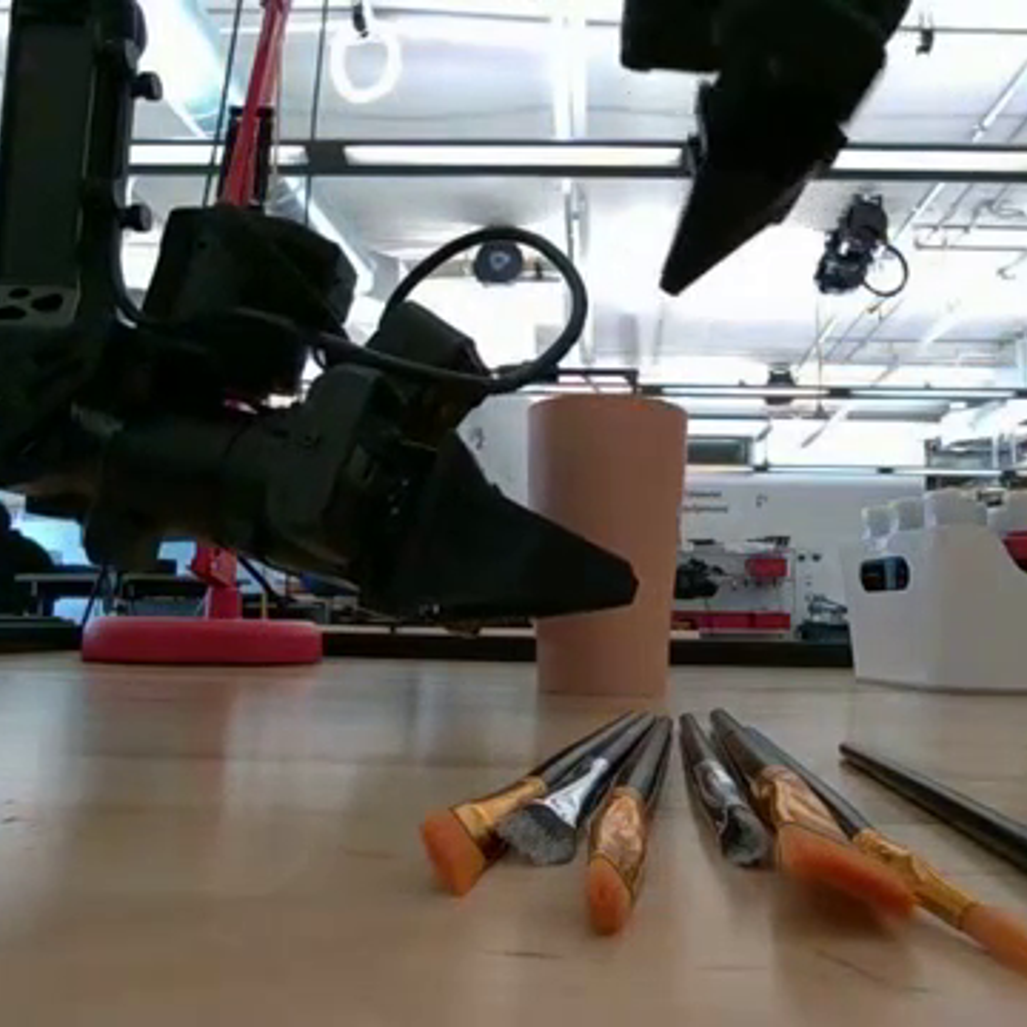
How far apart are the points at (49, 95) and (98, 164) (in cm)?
2.9
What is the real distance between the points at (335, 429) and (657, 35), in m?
0.260
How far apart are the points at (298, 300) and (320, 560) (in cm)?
15.0
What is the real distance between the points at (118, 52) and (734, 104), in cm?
26.5
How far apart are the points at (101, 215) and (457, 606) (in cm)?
22.5
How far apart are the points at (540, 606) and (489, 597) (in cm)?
3.8
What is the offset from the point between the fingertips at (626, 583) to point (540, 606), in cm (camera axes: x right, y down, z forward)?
-3.2, 1.0, 1.7
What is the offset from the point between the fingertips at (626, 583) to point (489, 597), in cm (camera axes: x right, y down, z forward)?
-4.8, 0.4, -1.7
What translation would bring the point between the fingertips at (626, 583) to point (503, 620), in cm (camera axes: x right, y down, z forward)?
-4.7, 1.7, 2.7
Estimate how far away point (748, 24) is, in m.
0.325
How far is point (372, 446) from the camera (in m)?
0.338
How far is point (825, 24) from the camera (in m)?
0.324
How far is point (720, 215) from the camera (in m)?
0.396
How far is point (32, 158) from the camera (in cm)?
37.2
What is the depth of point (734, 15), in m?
0.325
